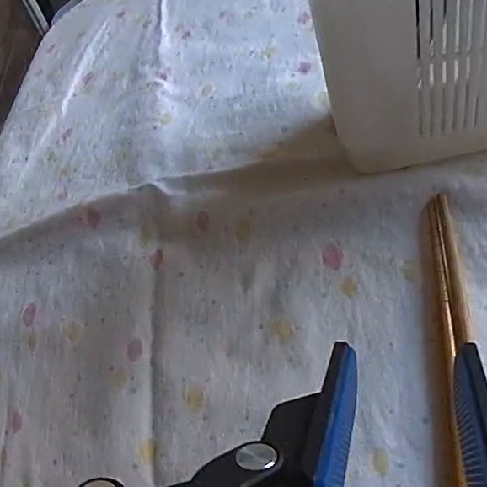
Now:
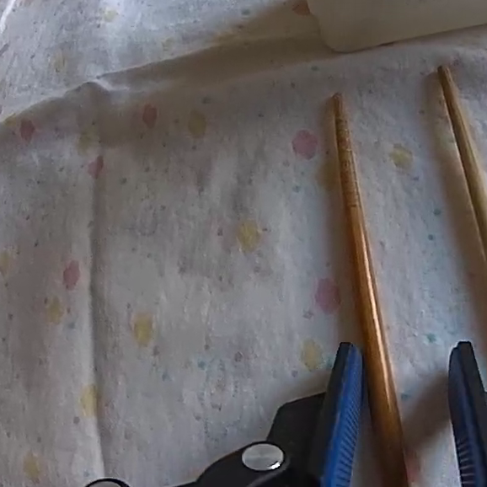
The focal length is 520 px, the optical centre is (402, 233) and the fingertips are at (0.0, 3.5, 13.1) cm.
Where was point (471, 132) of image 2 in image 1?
[469, 252]
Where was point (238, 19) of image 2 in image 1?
[278, 136]
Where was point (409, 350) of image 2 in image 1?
[407, 430]
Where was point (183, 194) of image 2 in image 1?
[231, 291]
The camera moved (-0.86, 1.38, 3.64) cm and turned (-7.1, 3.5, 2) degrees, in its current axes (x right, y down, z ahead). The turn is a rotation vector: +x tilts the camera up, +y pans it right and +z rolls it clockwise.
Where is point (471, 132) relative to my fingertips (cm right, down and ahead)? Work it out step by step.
Match in image 1: (469, 252)
Lens distortion: small
Without the rotation = (469, 252) rotated by (7.1, -3.5, -2) degrees = (437, 186)
Disparity in y = 186 − 132 = 54 px
Pixels from centre = 186 − 233 = -47 px
Depth = (focal length × move down − pixels from centre × move ahead) ÷ disparity = (520 × 1.38 − (-47) × 3.64) ÷ 54 = (717.6 − (-171.08)) ÷ 54 = 888.68 ÷ 54 = 16.5 cm
Right of the camera = (x − centre x) × depth ÷ focal length = (471 − 402) × 16.5 ÷ 520 = 2.2 cm
Down from the camera = (y − centre y) × depth ÷ focal length = (132 − 233) × 16.5 ÷ 520 = -3.2 cm
Offset = (right, down, depth) − fingertips = (2.2, -3.2, 16.5) − (0.0, 3.5, 13.1) = (2.2, -6.7, 3.4) cm
Would closing now pinch that exact spot? no
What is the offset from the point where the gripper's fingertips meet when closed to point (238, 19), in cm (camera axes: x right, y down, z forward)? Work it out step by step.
Match in image 1: (278, 136)
Lens distortion: too large to triangulate
Depth by eye ≈ 18.4 cm
Right of the camera ≈ -6.4 cm
Down from the camera ≈ -8.4 cm
Offset = (right, down, depth) − fingertips = (-6.4, -8.4, 18.4) − (0.0, 3.5, 13.1) = (-6.4, -11.9, 5.3) cm
Would closing now pinch that exact spot? no
